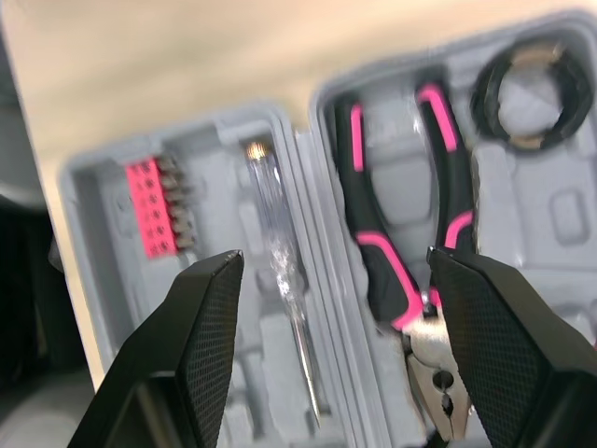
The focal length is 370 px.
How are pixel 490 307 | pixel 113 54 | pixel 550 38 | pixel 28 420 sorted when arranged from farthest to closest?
pixel 28 420, pixel 113 54, pixel 550 38, pixel 490 307

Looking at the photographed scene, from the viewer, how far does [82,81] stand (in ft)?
0.668

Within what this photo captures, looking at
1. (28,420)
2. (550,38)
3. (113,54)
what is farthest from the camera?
(28,420)

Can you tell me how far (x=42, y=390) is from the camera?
0.300 metres

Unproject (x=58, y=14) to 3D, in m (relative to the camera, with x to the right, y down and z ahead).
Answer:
(-0.137, -0.118, 0.204)

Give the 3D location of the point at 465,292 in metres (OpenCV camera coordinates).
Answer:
(0.037, 0.015, 0.082)

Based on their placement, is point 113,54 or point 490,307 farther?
point 113,54

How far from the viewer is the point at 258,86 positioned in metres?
0.189

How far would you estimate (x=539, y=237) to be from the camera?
162 mm

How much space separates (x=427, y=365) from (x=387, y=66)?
0.136 metres

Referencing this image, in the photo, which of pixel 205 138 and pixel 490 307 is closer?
pixel 490 307

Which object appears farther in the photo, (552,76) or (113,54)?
(113,54)

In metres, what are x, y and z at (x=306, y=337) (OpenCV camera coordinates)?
(0.002, 0.054, 0.176)

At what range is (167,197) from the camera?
182 millimetres

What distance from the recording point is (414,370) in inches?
6.63

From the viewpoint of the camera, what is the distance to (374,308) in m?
0.170

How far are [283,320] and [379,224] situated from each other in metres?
0.065

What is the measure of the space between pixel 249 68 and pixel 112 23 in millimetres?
83

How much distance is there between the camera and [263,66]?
0.188 meters

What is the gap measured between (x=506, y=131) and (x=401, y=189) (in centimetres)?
5.1

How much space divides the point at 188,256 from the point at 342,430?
0.372ft

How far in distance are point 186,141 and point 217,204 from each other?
0.035 metres

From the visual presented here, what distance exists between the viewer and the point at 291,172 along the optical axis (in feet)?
0.554
